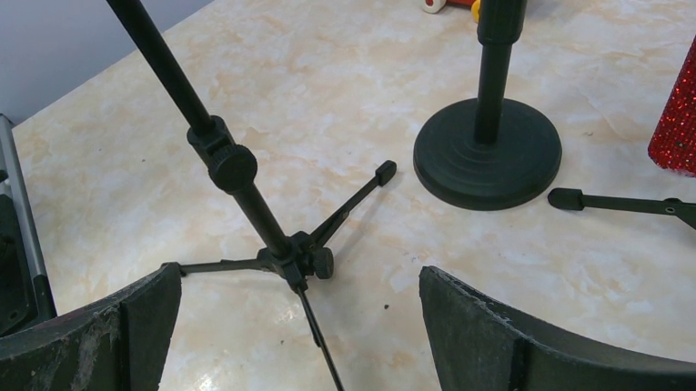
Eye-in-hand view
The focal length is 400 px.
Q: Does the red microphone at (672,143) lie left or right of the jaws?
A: Right.
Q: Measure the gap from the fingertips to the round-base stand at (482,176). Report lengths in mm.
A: 204 mm.
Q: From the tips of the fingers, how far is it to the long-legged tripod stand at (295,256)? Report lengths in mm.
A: 107 mm.
